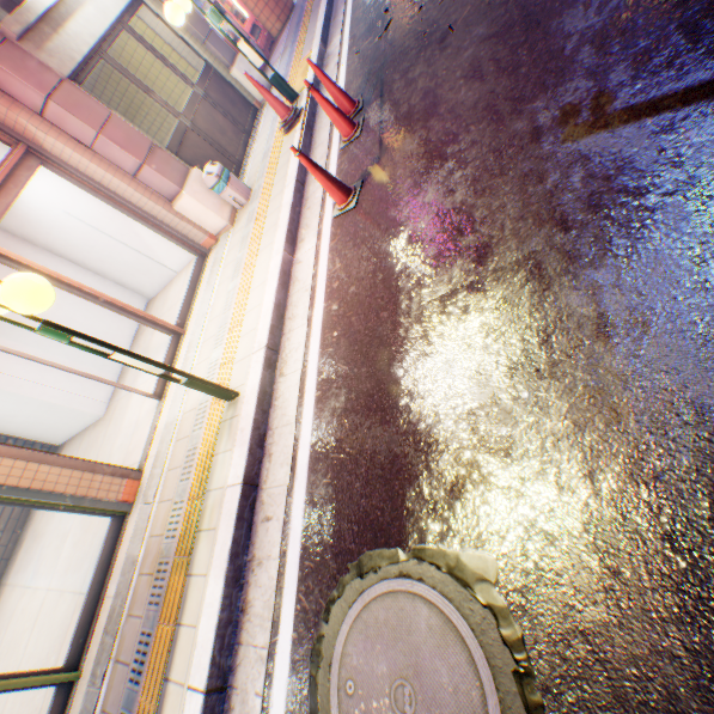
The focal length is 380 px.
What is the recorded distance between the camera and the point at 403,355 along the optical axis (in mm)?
2857

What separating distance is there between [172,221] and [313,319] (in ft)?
12.9

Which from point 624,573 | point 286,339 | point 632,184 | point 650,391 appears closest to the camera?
point 624,573

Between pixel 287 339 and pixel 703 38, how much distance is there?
12.3 feet

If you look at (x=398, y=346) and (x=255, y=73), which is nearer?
(x=398, y=346)

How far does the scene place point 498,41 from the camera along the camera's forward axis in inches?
144

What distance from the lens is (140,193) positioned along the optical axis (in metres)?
5.89

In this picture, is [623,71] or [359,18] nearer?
[623,71]

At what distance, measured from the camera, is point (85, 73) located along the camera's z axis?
5.66m

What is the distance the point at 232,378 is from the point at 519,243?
3.14 metres

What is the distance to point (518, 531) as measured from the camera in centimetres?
185

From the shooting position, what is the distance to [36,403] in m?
6.87

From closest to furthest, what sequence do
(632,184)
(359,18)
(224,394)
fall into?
(632,184) → (224,394) → (359,18)

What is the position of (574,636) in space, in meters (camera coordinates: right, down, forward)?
(0.89, 1.15, 1.55)

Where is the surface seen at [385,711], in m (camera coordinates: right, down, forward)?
(0.15, 1.81, 1.95)

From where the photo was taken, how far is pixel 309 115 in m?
6.24

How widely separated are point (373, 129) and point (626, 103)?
10.0ft

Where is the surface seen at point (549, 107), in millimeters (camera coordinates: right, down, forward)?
(1437, -1863, 2834)

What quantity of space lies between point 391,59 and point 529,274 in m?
4.61

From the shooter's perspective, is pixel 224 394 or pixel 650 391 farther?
pixel 224 394

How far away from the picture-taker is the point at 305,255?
15.2 feet

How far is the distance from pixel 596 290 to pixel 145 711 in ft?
14.2

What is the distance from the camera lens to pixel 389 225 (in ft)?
12.1
